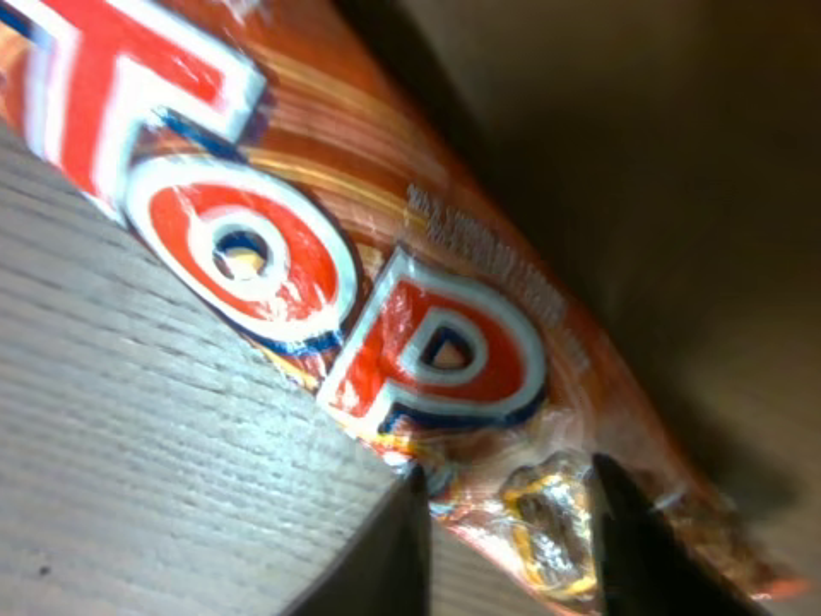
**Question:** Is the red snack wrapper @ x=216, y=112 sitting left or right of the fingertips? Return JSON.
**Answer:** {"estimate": "left"}

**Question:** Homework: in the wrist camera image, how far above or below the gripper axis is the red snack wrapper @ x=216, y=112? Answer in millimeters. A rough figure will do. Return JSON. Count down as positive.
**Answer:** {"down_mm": -64}

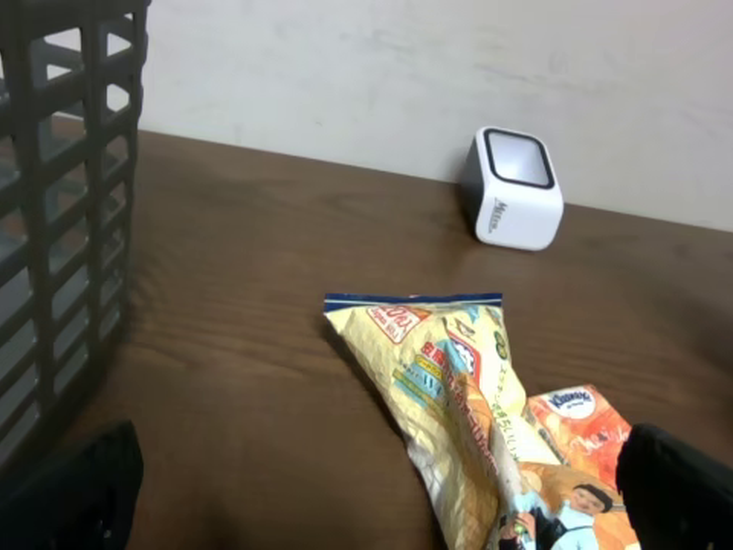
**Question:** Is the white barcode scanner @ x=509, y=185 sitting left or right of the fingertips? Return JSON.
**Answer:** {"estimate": "right"}

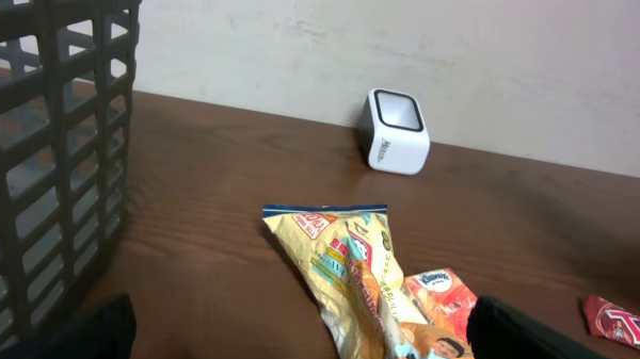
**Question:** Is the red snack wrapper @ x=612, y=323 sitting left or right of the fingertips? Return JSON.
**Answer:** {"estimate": "right"}

